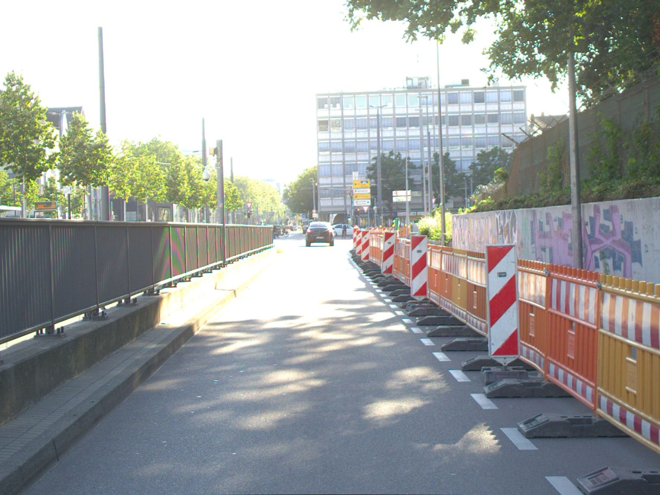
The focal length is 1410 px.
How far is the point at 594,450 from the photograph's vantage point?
9326 mm

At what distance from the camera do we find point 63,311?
39.9 ft

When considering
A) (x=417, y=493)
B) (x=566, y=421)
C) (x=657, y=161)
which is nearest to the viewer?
(x=417, y=493)

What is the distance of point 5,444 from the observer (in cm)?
862

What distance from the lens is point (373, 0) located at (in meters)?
32.9

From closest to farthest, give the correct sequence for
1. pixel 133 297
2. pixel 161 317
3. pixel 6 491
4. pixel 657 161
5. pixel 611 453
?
1. pixel 6 491
2. pixel 611 453
3. pixel 133 297
4. pixel 161 317
5. pixel 657 161

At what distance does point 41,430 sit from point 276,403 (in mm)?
2977

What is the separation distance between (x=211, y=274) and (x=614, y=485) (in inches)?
768

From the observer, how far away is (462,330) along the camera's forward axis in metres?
18.4

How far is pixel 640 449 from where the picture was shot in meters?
9.38

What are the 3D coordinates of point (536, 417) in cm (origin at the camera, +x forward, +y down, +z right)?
(1088, 130, 159)

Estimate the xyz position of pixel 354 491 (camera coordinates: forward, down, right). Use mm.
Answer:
(7934, 1361, 138)

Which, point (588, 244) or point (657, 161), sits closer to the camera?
point (588, 244)

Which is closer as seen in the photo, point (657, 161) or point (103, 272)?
point (103, 272)

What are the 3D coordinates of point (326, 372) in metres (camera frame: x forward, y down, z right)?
(14.21, 1.25, -0.03)

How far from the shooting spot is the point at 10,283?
33.6 feet

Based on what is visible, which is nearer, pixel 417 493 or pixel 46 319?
pixel 417 493

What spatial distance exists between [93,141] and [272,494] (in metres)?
46.3

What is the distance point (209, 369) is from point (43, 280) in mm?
3503

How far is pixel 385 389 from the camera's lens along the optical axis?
1291 cm

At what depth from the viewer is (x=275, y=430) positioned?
404 inches

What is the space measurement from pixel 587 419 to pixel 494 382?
7.73 feet

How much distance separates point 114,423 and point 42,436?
160cm
